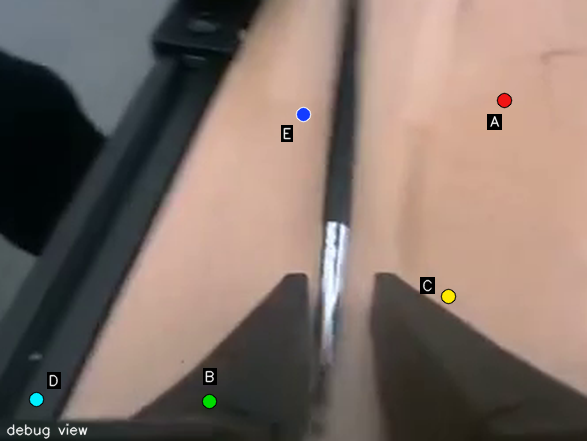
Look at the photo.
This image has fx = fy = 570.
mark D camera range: 85 mm.
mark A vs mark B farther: Mark A.
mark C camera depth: 95 mm.
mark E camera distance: 115 mm.
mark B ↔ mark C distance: 48 mm.
